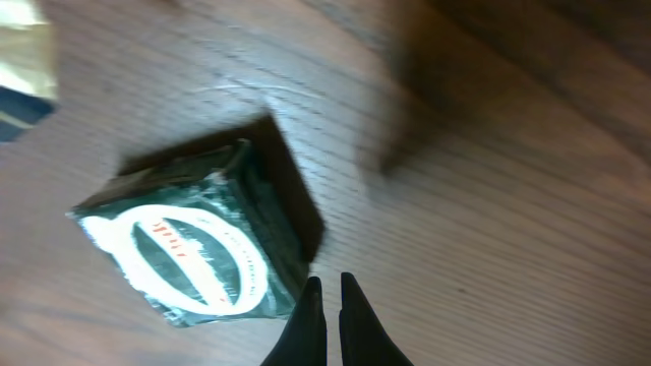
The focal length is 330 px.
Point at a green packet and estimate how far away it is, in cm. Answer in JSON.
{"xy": [184, 219], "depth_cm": 9.8}
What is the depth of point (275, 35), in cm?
9.1
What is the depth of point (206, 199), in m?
0.094
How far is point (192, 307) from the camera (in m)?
0.121
